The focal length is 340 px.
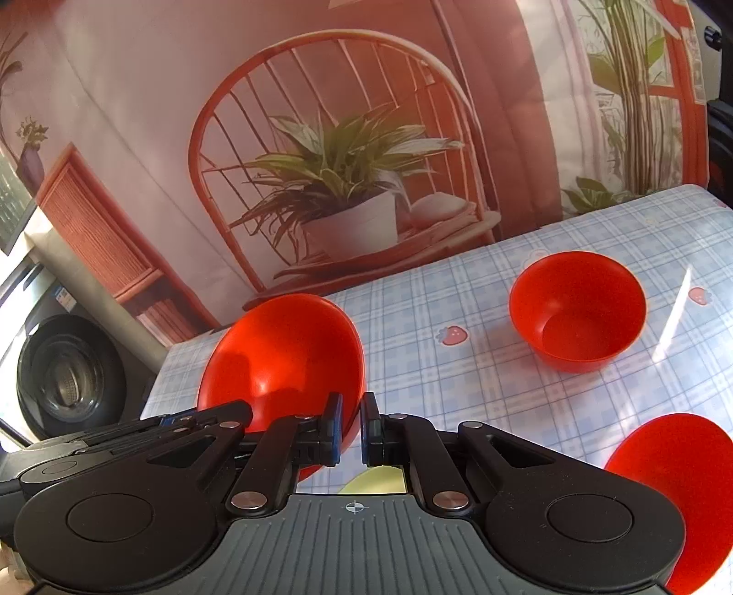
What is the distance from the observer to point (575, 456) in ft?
0.641

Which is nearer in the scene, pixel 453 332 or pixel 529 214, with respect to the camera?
pixel 453 332

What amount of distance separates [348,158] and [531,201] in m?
0.294

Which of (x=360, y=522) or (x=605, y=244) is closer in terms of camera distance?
(x=360, y=522)

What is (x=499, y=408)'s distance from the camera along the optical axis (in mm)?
252

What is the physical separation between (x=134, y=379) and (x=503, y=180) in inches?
57.80

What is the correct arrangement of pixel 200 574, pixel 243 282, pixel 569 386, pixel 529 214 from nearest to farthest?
pixel 200 574 < pixel 569 386 < pixel 529 214 < pixel 243 282

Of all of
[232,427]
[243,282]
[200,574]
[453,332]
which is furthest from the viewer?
[243,282]

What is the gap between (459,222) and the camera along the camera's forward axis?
0.498m

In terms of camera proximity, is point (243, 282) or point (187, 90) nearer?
point (187, 90)

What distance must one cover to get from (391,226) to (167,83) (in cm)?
39.4

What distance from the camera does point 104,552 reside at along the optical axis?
0.034 m

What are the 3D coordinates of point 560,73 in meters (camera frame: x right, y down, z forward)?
(0.284, -0.336, 0.310)

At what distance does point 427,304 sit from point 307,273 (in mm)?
257

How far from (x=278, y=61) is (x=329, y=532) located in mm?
455

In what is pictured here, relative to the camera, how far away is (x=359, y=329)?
0.392m

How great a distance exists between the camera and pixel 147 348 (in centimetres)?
128.4

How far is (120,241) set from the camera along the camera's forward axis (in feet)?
1.649

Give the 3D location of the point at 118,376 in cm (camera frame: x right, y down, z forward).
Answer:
(-93.0, 22.7, 112.8)

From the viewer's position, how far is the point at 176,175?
43.1 cm

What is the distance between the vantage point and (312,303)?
18.1cm

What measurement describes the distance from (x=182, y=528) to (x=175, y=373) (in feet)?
1.755

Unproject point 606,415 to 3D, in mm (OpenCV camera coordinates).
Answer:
(194, 73, 201)
